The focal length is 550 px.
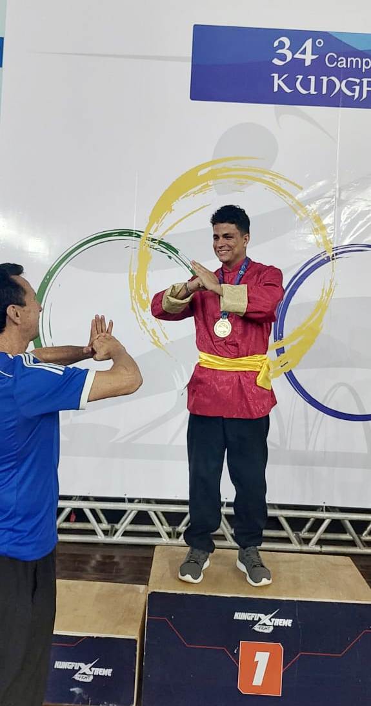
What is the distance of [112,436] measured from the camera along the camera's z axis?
10.7ft

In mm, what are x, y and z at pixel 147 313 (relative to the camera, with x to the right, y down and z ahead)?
(-227, -236, 3248)

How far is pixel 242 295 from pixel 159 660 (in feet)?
4.36

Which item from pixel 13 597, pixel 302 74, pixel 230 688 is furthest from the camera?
pixel 302 74

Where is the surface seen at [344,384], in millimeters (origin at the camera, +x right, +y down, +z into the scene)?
(933, 183, 3193)

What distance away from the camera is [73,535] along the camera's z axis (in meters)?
3.43

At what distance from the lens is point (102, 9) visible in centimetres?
314

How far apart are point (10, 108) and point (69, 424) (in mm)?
1892

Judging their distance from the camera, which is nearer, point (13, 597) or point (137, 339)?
point (13, 597)

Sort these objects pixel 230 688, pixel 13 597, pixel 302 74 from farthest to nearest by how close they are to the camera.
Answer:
pixel 302 74
pixel 230 688
pixel 13 597

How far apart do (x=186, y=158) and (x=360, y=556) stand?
2.64m

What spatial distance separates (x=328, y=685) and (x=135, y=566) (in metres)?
1.47

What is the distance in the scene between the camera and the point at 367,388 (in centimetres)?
319

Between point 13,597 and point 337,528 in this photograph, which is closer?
point 13,597

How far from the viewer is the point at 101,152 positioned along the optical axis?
319cm

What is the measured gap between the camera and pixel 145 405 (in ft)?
10.7

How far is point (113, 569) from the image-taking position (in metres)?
3.08

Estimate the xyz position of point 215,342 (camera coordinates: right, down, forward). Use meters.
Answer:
(0.12, -0.04, 2.14)

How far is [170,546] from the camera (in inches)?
98.0

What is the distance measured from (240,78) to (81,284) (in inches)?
59.3

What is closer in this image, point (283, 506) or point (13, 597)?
point (13, 597)

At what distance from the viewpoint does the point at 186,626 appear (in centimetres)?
194

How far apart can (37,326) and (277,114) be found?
2.30m
